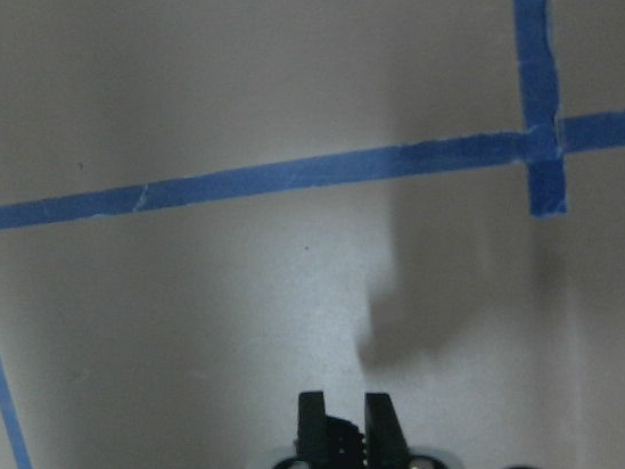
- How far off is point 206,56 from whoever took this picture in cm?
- around 17.9 cm
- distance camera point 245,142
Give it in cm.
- around 18.2 cm
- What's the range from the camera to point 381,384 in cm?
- around 18.6 cm
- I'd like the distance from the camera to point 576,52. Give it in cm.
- around 14.5 cm
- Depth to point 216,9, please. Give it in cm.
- around 17.5 cm
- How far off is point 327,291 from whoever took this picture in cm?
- around 18.5 cm
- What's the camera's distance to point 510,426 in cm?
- around 17.5 cm
